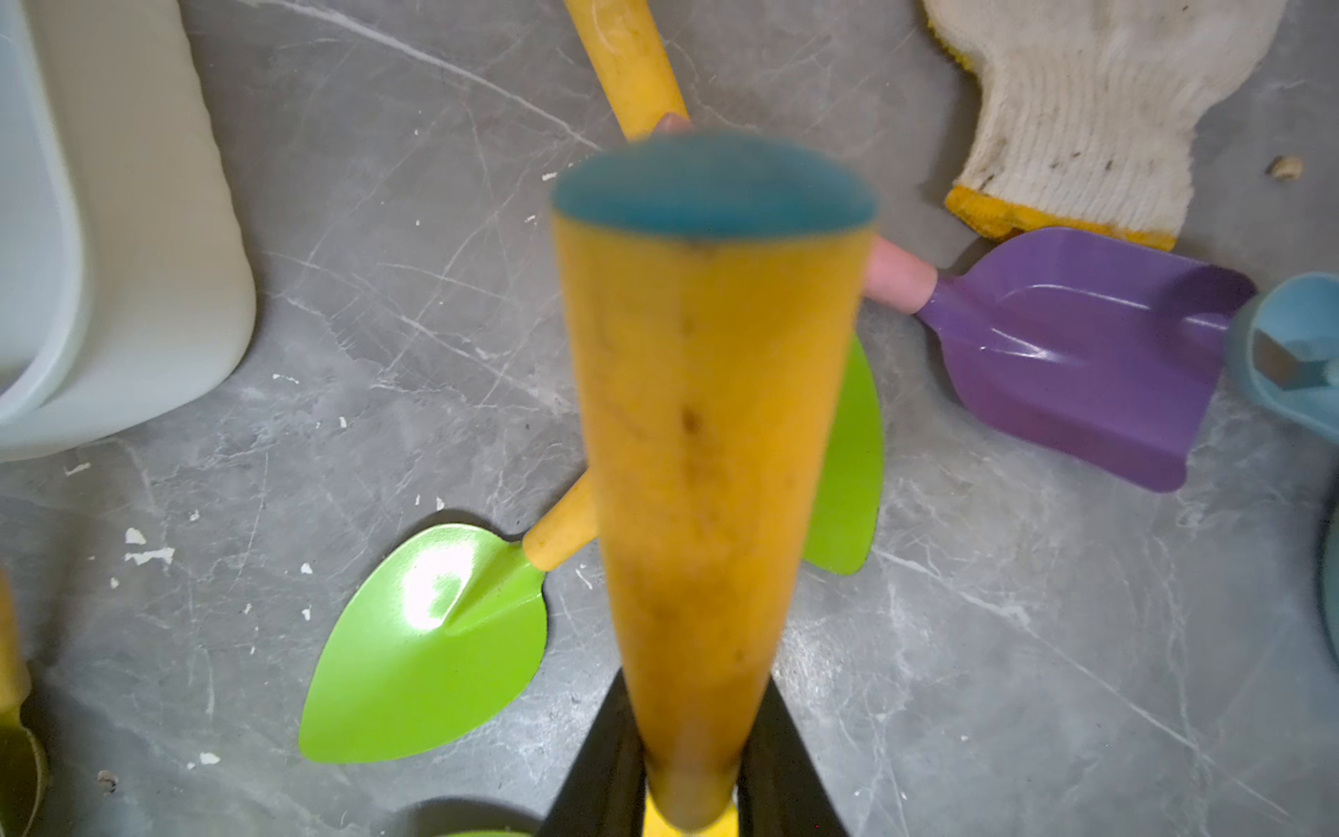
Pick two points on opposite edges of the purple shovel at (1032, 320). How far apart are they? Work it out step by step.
Physical span ~ 12.5 cm
Endpoints: (870, 260), (1214, 388)
Span in the image = sqrt((1214 - 870)**2 + (388 - 260)**2) = 367 px
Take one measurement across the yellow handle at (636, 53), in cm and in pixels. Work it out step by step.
Physical span ~ 2.3 cm
Endpoints: (596, 72), (661, 43)
Span in the image = sqrt((661 - 596)**2 + (72 - 43)**2) = 71 px
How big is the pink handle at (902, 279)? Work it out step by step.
Physical span ~ 2.4 cm
Endpoints: (867, 264), (932, 293)
Span in the image = sqrt((932 - 867)**2 + (293 - 264)**2) = 71 px
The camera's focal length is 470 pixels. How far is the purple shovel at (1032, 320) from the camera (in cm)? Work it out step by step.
Depth = focal length * physical span / span in the image = 470 * 12.5 / 367 = 16.0 cm
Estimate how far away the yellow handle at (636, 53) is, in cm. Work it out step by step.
Depth = focal length * physical span / span in the image = 470 * 2.3 / 71 = 15.2 cm
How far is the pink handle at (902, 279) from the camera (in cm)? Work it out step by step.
Depth = focal length * physical span / span in the image = 470 * 2.4 / 71 = 15.9 cm
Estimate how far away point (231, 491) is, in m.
0.200
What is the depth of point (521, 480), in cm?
19.0
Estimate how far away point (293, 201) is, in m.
0.195
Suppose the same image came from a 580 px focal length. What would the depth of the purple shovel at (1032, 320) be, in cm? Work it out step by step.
Depth = focal length * physical span / span in the image = 580 * 12.5 / 367 = 19.8 cm
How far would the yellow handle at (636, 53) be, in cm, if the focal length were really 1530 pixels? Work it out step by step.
Depth = focal length * physical span / span in the image = 1530 * 2.3 / 71 = 49.6 cm
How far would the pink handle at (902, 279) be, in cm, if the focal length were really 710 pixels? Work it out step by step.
Depth = focal length * physical span / span in the image = 710 * 2.4 / 71 = 24.0 cm
